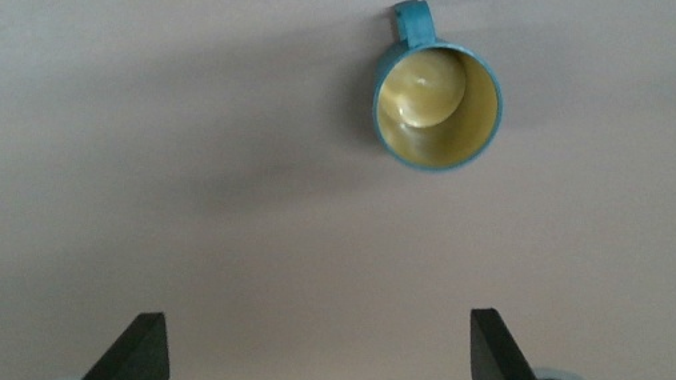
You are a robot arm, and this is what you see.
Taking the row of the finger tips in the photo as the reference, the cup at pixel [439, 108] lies above it.
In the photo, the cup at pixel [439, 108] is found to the right of the gripper.
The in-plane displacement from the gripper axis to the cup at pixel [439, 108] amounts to 8.1 cm to the right and 4.7 cm up.
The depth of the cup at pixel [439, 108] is 41.4 cm.
